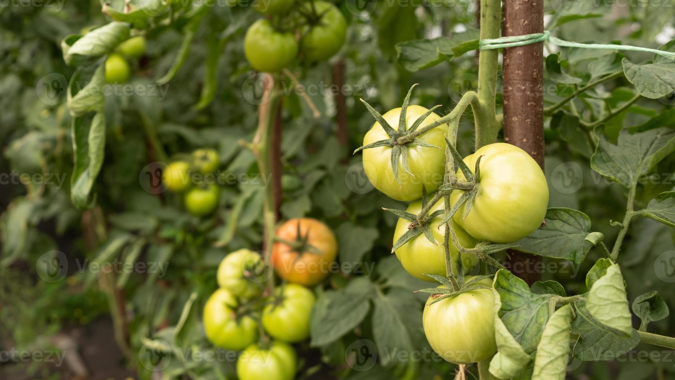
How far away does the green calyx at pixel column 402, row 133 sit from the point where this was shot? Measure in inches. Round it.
roughly 16 inches
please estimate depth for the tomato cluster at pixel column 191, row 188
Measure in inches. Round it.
roughly 40 inches
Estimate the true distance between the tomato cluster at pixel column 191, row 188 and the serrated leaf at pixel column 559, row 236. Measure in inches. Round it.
roughly 27 inches
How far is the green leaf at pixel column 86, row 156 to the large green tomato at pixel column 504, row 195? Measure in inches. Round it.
roughly 16 inches
